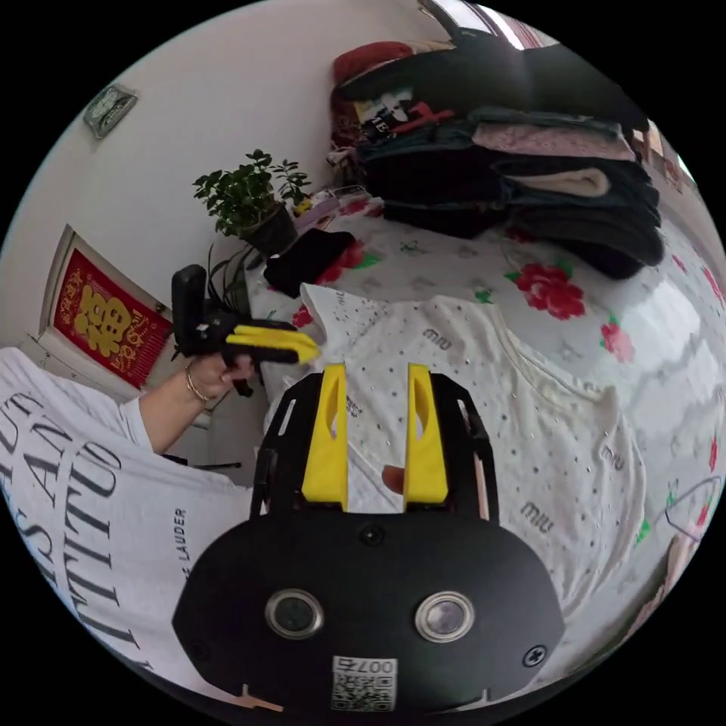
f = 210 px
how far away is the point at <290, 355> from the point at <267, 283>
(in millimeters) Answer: 536 millimeters
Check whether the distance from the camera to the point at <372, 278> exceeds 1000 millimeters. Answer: no
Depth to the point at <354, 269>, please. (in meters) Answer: 0.476 meters
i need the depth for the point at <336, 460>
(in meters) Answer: 0.069 meters
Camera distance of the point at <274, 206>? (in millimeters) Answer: 559 millimeters
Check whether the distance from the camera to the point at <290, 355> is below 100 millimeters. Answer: no
